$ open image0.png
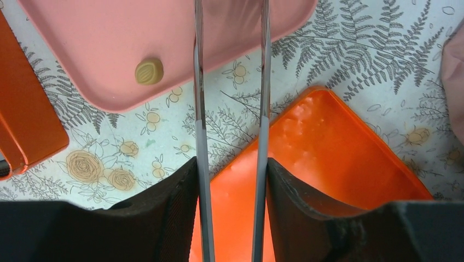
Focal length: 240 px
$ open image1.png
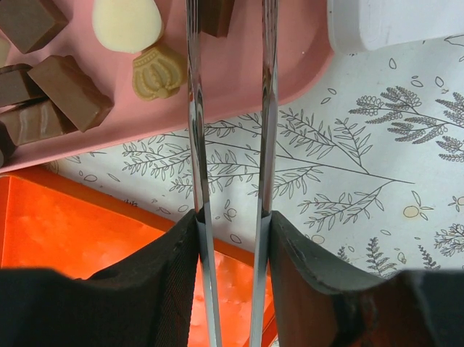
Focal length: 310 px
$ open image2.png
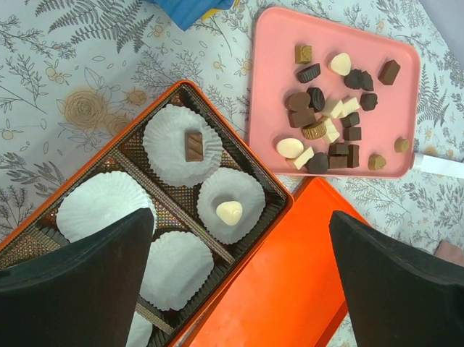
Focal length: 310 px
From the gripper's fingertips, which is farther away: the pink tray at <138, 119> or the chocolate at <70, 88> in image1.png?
chocolate
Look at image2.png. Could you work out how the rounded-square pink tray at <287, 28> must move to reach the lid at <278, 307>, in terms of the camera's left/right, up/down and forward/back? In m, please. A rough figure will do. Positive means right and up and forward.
[-0.01, -0.40, 0.04]
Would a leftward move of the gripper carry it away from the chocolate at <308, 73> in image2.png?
yes
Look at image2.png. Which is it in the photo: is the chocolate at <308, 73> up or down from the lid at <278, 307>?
up
